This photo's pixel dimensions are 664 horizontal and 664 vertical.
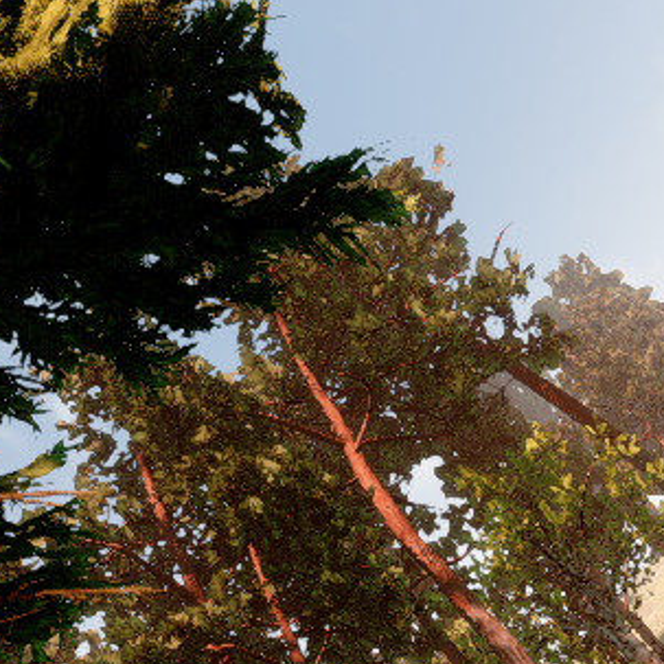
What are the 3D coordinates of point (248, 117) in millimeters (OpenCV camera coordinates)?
(-429, -1202, 4183)

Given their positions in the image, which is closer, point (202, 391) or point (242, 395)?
point (202, 391)

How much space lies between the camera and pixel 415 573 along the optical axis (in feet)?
125

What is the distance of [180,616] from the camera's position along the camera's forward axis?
2341 cm

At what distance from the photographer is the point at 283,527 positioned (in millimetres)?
25604

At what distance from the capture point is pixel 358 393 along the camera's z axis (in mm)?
34525

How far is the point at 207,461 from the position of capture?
28.6 m

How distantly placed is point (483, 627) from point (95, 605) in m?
15.1

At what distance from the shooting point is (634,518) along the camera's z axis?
26.1 metres

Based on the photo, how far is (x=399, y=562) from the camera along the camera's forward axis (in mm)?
34021

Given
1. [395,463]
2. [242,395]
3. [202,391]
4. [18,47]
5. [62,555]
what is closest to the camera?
[18,47]

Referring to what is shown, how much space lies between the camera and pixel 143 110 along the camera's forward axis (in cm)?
365

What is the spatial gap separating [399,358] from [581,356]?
37.3 m

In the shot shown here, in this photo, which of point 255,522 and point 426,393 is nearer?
point 255,522

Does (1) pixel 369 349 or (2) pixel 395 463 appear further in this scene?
(2) pixel 395 463

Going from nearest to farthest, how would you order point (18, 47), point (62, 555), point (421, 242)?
point (18, 47) < point (62, 555) < point (421, 242)

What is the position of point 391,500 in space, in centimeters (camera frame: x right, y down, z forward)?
(263, 715, 2913)

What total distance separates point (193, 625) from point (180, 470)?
20.5ft

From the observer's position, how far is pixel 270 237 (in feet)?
13.9

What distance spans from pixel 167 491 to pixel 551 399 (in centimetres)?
2123

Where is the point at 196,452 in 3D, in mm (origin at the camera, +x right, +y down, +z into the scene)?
(-5281, 5059, 30083)

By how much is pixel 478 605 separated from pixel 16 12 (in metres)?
24.2

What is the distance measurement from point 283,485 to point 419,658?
1270 cm
